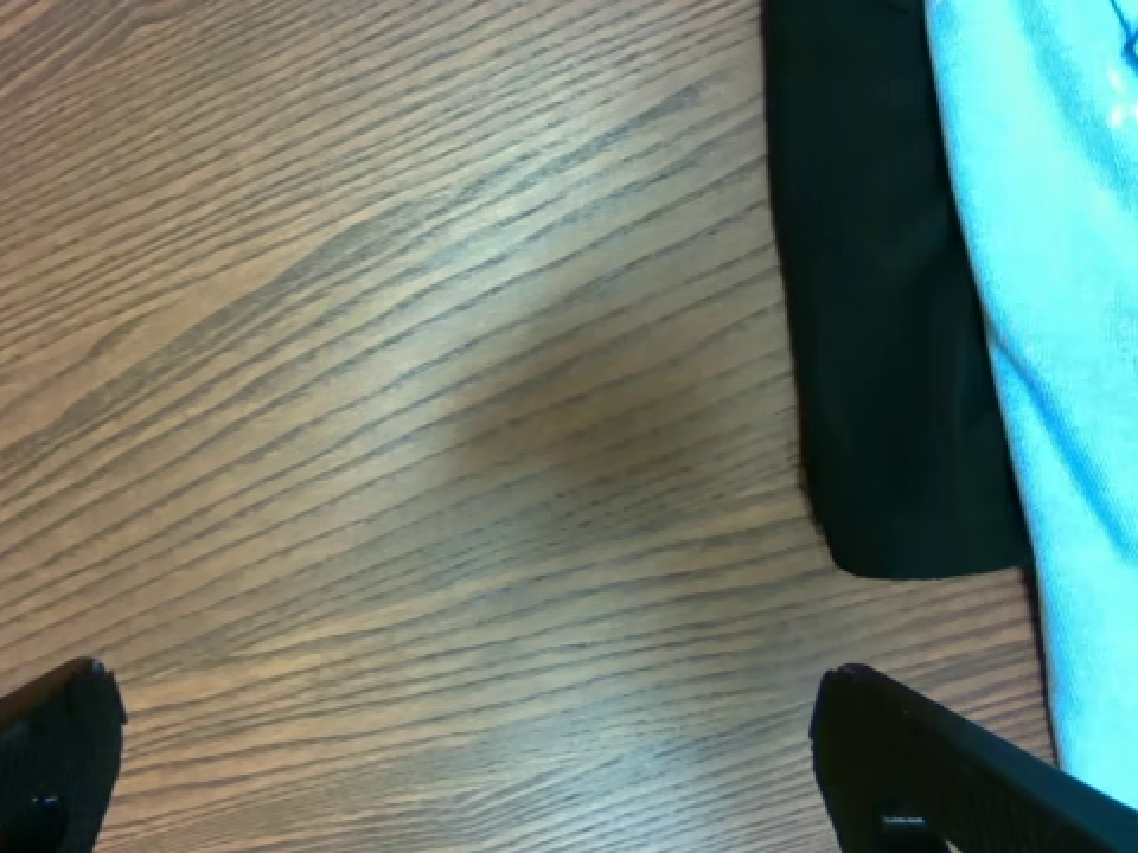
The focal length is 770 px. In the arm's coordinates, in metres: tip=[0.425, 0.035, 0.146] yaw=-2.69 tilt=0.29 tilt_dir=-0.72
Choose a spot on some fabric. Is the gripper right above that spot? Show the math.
Fabric: pixel (1084, 129)
Spot straight below the gripper: (521, 454)
Offset right in the picture ≈ 0.146 m
Offset up in the picture ≈ 0.093 m
Picture right, in the arm's axes = (cos(yaw), sin(yaw)) = (cos(-2.69), sin(-2.69)) = (-0.900, -0.436)
Picture up, in the arm's axes = (-sin(yaw), cos(yaw)) = (0.436, -0.900)
Move = offset right * picture right + offset up * picture up = 0.146 * (-0.900, -0.436) + 0.093 * (0.436, -0.900) = (-0.091, -0.147) m
Goal = tip + move = (0.425, 0.035) + (-0.091, -0.147) = (0.334, -0.112) m
Length of the move = sqrt((-0.091)^2 + (-0.147)^2) = 0.173 m
Lined up (within 0.02 m)? 0.173 >= 0.02, so no
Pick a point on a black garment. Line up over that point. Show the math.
Black garment: pixel (906, 451)
Spot straight below the gripper: (521, 454)
Offset right in the picture ≈ 0.111 m
Offset up in the picture ≈ 0.006 m
Picture right, in the arm's axes = (cos(yaw), sin(yaw)) = (cos(-2.69), sin(-2.69)) = (-0.900, -0.436)
Picture up, in the arm's axes = (-sin(yaw), cos(yaw)) = (0.436, -0.900)
Move = offset right * picture right + offset up * picture up = 0.111 * (-0.900, -0.436) + 0.006 * (0.436, -0.900) = (-0.097, -0.054) m
Goal = tip + move = (0.425, 0.035) + (-0.097, -0.054) = (0.328, -0.019) m
Length of the move = sqrt((-0.097)^2 + (-0.054)^2) = 0.111 m
Already lined up (within 0.02 m)? 0.111 >= 0.02, so no
